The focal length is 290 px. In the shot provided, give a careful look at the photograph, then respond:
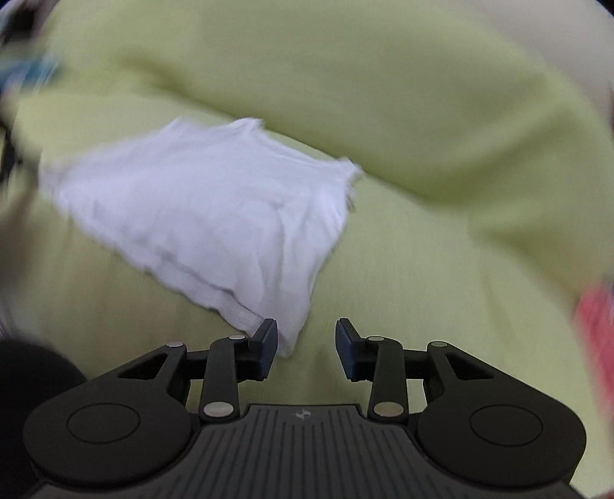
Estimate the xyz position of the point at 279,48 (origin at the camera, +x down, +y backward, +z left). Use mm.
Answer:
(-468, -490, 61)

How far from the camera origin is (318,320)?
8.65 inches

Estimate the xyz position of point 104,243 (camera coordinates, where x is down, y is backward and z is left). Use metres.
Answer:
(-0.016, -0.193, 0.168)

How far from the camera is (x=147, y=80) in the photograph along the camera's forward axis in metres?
0.611

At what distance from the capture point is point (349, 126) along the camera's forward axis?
55.5 cm

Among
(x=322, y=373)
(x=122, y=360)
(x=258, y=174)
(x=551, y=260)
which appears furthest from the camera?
(x=551, y=260)

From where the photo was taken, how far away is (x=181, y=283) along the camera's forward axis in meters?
0.195

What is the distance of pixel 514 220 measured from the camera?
1.758 feet

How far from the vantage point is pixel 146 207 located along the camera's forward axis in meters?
0.231

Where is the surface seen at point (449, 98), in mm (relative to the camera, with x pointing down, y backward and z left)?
(-334, -457, -290)

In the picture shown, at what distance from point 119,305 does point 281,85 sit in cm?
57.1

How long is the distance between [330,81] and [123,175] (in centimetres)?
45.6

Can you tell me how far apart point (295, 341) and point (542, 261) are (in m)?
0.691

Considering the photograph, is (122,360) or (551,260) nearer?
(122,360)

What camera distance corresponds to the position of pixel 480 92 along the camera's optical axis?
1.395 feet

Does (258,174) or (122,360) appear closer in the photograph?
(122,360)

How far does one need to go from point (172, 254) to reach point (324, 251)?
138 millimetres

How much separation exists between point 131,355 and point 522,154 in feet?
2.359

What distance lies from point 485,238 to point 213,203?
0.608 meters

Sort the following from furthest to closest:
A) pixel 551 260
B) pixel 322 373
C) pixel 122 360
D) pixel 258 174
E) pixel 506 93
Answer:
1. pixel 551 260
2. pixel 506 93
3. pixel 258 174
4. pixel 322 373
5. pixel 122 360

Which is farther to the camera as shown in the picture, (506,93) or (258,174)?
(506,93)

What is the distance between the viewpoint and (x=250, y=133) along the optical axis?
0.443 metres

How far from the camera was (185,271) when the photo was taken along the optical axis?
203 millimetres
